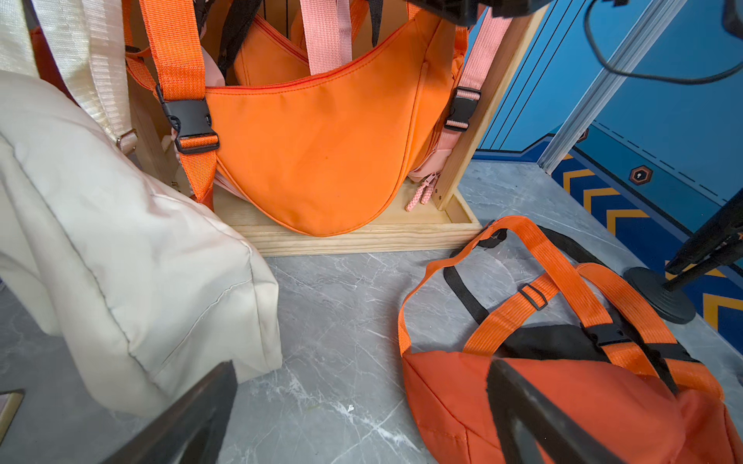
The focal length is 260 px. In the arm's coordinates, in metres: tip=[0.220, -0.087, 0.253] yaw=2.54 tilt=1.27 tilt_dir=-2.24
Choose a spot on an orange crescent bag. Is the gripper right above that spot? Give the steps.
Orange crescent bag: at (315, 144)
Going straight down, the gripper lands at: (314, 459)
Error right in the image ≈ -0.044 m
Error up in the image ≈ 0.227 m
Image right, in the arm's axes = (cos(yaw), sin(yaw)) = (cos(2.54), sin(2.54)) = (-0.824, 0.566)
Image up, in the arm's axes = (-sin(yaw), cos(yaw)) = (-0.566, -0.824)
Move = error right × image right + error up × image up = -0.044 × (-0.824, 0.566) + 0.227 × (-0.566, -0.824) = (-0.092, -0.212) m
New position = tip + move = (0.220, -0.087) + (-0.092, -0.212) = (0.128, -0.299) m
Length of the move = √((-0.092)² + (-0.212)²) = 0.231 m
Lined up (within 0.02 m)? 0.231 ≥ 0.02, so no
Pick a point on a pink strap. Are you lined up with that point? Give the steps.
Pink strap: at (326, 15)
Going straight down, the gripper lands at: (314, 459)
Error right in the image ≈ -0.050 m (measured in the arm's xy plane; from this camera angle, the point appears right of the landing spot)
Error up in the image ≈ 0.304 m
Image right, in the arm's axes = (cos(yaw), sin(yaw)) = (cos(2.54), sin(2.54)) = (-0.824, 0.566)
Image up, in the arm's axes = (-sin(yaw), cos(yaw)) = (-0.566, -0.824)
Move = error right × image right + error up × image up = -0.050 × (-0.824, 0.566) + 0.304 × (-0.566, -0.824) = (-0.131, -0.279) m
New position = tip + move = (0.220, -0.087) + (-0.131, -0.279) = (0.089, -0.366) m
Length of the move = √((-0.131)² + (-0.279)²) = 0.308 m
Lined up (within 0.02 m)? 0.308 ≥ 0.02, so no
